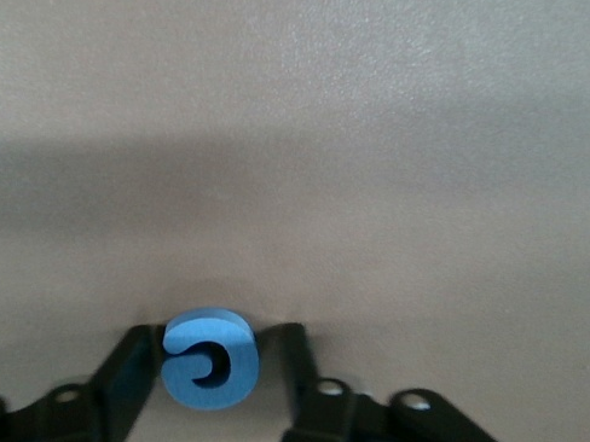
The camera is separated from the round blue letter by 0.148 m.
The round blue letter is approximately 0.030 m in width.
